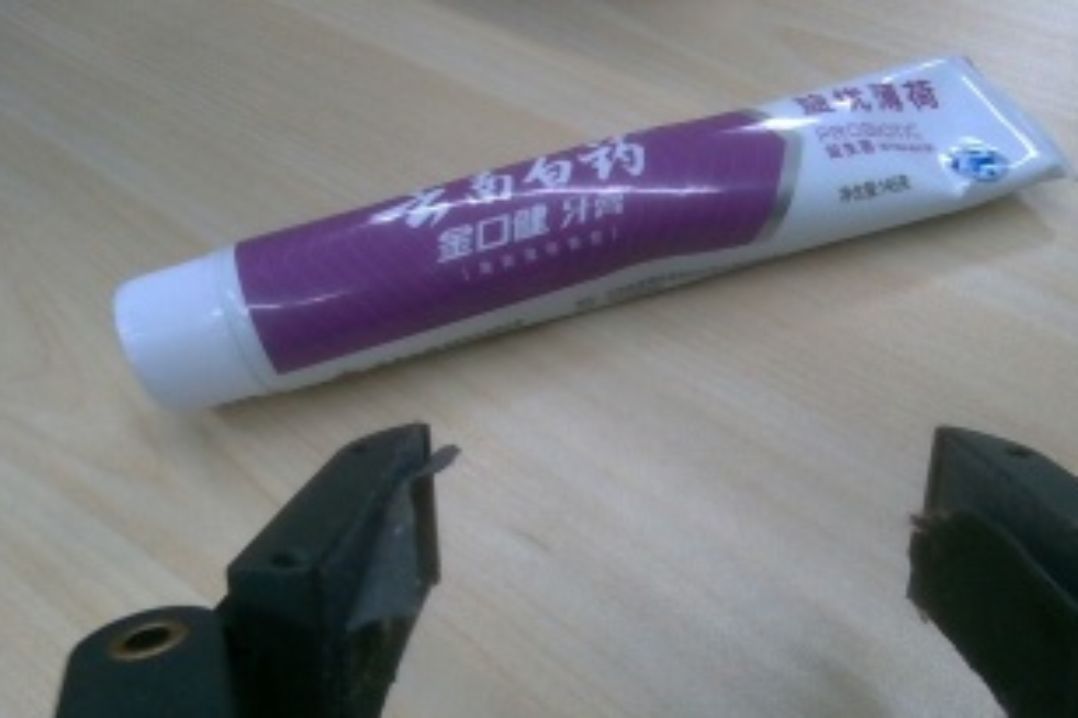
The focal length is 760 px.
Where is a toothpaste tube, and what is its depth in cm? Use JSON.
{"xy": [586, 225], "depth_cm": 14.5}
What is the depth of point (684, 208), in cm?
14.9
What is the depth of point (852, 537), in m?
0.137
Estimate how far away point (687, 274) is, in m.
0.161
